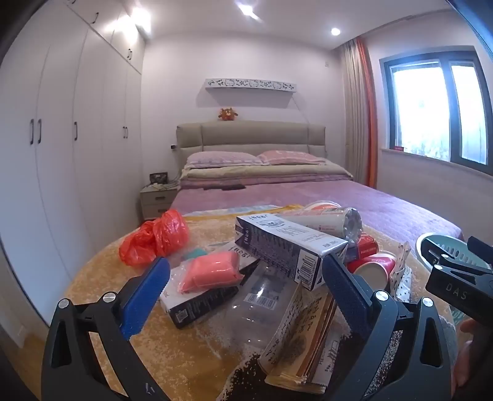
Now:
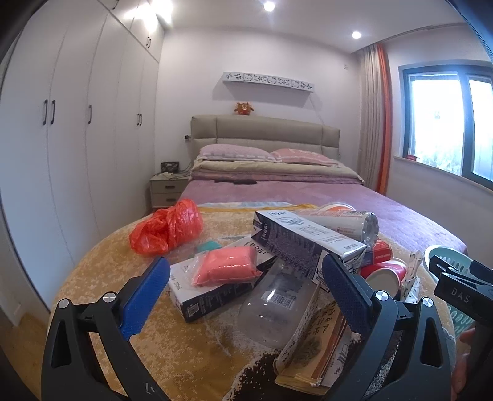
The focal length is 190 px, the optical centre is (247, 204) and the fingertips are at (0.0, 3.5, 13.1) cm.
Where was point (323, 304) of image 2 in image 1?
[310, 302]
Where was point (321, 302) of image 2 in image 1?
[309, 301]
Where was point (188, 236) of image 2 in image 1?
[175, 246]
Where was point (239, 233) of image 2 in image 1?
[226, 239]
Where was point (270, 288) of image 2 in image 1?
[253, 290]
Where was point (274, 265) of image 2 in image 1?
[257, 267]
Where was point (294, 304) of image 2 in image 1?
[276, 304]
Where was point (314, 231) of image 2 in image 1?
[294, 231]
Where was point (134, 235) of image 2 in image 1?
[123, 249]
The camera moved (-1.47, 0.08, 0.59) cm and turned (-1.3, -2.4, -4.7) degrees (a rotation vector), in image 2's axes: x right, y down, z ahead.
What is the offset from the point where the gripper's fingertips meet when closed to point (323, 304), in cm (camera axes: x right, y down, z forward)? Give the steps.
Match in image 1: (310, 302)
Lens distortion: too large to triangulate
Depth ≈ 14.1 cm
Right of the camera ≈ 6.8 cm
Down from the camera ≈ 8.8 cm
From the fingertips = (right, down, depth) − fingertips = (6.8, 8.8, 14.1) − (0.0, 3.5, 13.1) = (6.8, 5.3, 1.0) cm
Would the fingertips close on that exact spot? no
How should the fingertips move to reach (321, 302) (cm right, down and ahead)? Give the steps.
Match in image 1: (309, 301)
Lens distortion: too large to triangulate
Depth ≈ 14.2 cm
Right of the camera ≈ 6.6 cm
Down from the camera ≈ 8.6 cm
From the fingertips = (right, down, depth) − fingertips = (6.6, 8.6, 14.2) − (0.0, 3.5, 13.1) = (6.6, 5.1, 1.1) cm
Would the fingertips close on that exact spot? no
